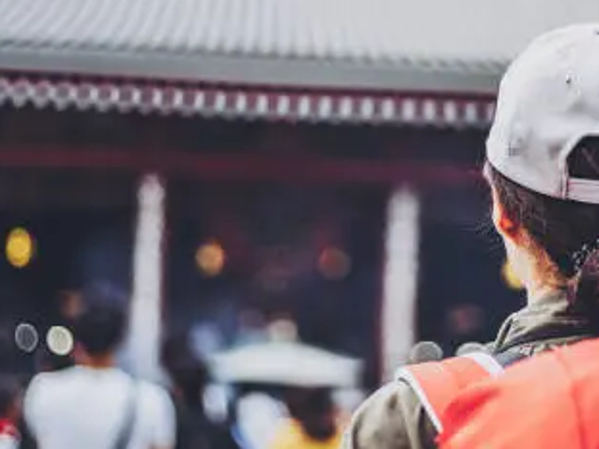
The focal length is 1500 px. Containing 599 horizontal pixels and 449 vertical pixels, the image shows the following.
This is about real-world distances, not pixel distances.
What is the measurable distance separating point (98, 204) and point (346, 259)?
2.60m

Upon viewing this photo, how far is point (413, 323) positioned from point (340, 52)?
7.91ft

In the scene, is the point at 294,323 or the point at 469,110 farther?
the point at 294,323

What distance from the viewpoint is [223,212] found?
1328 centimetres

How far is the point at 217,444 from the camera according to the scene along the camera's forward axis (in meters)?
5.12

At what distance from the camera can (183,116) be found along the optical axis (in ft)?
39.6

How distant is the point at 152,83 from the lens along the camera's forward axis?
10950mm

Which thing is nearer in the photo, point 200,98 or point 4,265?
point 200,98

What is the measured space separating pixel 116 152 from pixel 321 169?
1658 millimetres

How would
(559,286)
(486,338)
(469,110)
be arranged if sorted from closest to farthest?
1. (559,286)
2. (469,110)
3. (486,338)

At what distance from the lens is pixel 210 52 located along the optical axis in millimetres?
11056

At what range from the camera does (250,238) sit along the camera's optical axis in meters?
13.6

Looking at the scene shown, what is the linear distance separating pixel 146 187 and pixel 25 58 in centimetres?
167

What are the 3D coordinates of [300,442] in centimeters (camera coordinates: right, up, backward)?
(0, -80, -548)

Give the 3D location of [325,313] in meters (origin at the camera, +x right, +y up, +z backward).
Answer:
(0.26, -0.88, -14.71)

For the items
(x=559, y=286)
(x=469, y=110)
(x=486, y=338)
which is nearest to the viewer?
(x=559, y=286)

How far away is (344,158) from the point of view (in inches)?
481

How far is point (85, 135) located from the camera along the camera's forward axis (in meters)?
12.3

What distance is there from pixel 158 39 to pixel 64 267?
3931 mm

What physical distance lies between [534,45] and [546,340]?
29cm

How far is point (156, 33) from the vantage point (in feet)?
38.2

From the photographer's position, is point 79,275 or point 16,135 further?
point 79,275

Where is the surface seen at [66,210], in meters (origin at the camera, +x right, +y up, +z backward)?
(-2.14, 0.13, -13.94)
